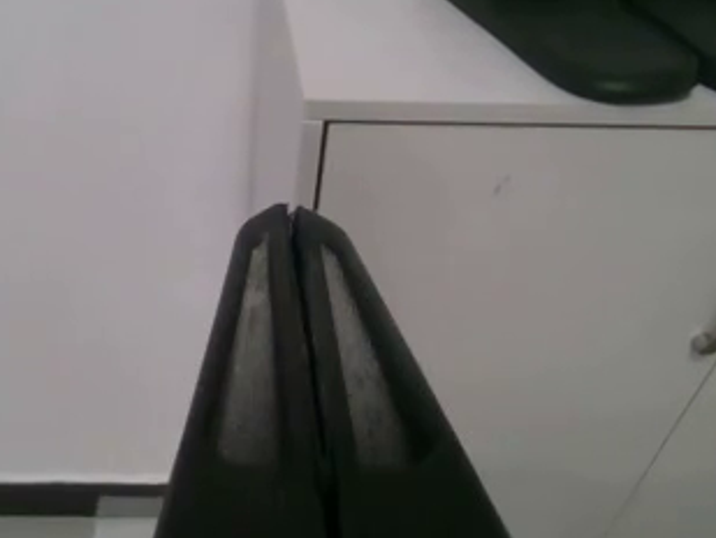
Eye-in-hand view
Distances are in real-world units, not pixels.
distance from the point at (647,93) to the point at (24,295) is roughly 645 millimeters
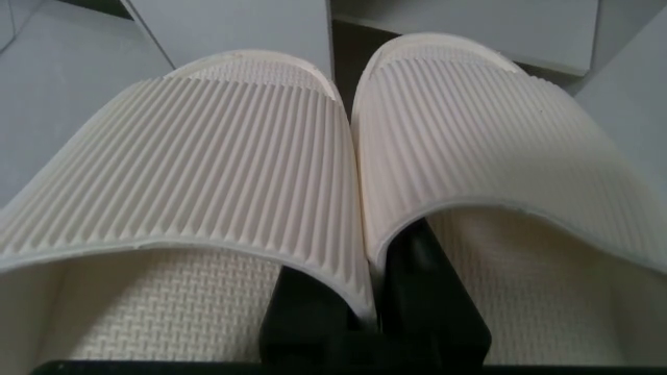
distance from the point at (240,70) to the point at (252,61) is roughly 9 millimeters
